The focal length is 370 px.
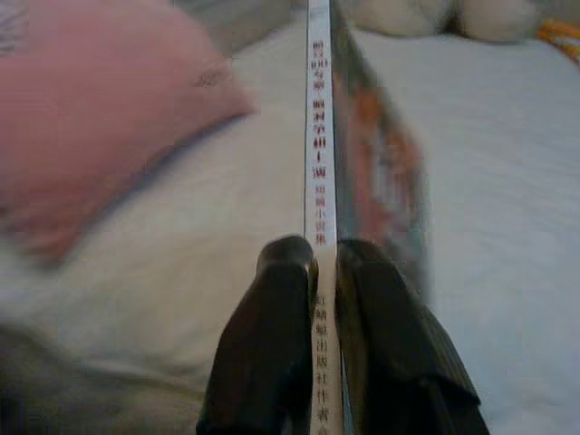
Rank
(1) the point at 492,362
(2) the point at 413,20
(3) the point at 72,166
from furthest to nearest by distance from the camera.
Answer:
(2) the point at 413,20
(3) the point at 72,166
(1) the point at 492,362

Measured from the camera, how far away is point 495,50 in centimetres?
96.2

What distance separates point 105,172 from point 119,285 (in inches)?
4.55

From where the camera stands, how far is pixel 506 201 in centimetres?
43.8

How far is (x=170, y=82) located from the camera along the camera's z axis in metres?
0.42

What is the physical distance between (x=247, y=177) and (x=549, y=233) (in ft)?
1.12

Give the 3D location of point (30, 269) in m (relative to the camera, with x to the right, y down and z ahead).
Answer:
(-0.241, 0.047, 0.338)

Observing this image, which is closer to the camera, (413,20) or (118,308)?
(118,308)

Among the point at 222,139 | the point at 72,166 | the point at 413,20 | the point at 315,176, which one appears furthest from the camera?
the point at 413,20

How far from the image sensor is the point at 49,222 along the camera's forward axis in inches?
12.90

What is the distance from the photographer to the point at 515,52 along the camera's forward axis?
0.96 metres

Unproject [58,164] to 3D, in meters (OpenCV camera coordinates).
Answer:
(-0.209, -0.048, 0.328)

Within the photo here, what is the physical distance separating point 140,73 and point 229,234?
0.20m

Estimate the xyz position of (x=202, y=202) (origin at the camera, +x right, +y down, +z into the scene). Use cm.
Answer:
(-9.7, -1.7, 39.9)

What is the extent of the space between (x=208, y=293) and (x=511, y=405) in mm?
253

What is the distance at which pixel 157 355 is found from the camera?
315 mm

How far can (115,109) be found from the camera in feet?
1.21

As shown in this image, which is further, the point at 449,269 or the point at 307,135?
the point at 449,269

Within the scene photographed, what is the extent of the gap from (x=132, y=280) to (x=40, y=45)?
23.4 centimetres

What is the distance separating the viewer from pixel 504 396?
0.27 meters

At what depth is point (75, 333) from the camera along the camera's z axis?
1.055 ft

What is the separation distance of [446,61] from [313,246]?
0.93m

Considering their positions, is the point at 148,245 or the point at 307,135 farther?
the point at 148,245
